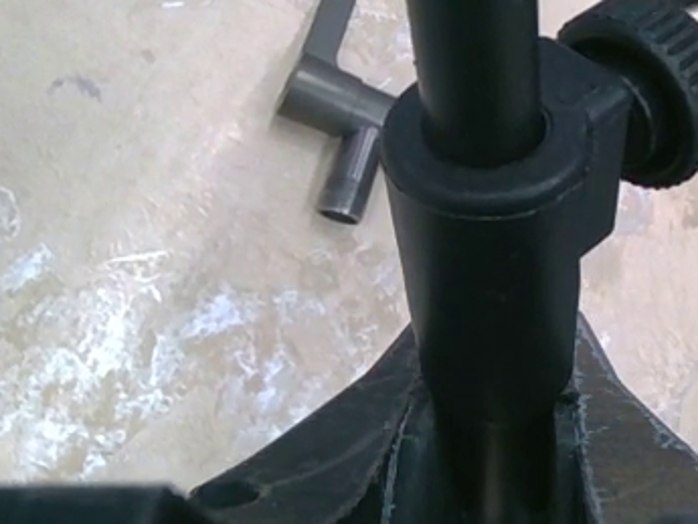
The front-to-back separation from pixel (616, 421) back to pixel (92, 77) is 29.6cm.
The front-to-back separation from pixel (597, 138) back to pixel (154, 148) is 31.2cm.
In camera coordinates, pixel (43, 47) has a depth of 38.5cm.
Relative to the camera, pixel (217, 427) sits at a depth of 37.0cm.
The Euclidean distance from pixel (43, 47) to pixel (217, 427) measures 17.0cm.
